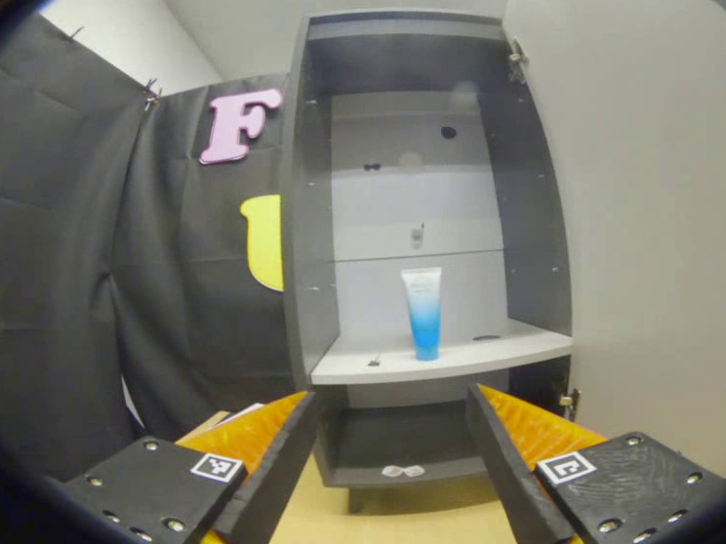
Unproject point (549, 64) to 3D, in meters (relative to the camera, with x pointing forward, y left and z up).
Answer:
(0.284, -0.257, 0.328)

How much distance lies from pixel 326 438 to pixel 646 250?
483mm

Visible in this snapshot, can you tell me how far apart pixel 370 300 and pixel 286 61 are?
2.675m

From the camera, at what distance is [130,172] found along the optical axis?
893 mm

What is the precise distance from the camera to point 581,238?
0.321m

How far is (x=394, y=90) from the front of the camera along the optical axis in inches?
26.20

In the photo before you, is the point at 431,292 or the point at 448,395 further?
the point at 448,395

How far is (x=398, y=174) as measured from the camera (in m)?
0.673

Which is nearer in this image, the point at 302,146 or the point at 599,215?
the point at 599,215

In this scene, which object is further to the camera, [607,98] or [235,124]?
[235,124]

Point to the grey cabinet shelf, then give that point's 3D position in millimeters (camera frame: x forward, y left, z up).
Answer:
(492, 349), at (413, -184, -132)

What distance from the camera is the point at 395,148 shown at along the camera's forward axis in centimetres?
67.8

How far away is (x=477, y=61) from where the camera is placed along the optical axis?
0.478 meters

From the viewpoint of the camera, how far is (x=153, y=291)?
874 mm

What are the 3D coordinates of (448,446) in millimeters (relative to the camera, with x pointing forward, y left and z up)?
(445, -136, -347)

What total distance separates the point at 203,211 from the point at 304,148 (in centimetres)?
65.5

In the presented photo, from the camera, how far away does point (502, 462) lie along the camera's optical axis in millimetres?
79

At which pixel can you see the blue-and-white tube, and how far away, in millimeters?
(423, 312), 405 millimeters

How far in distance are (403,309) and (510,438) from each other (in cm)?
56.7
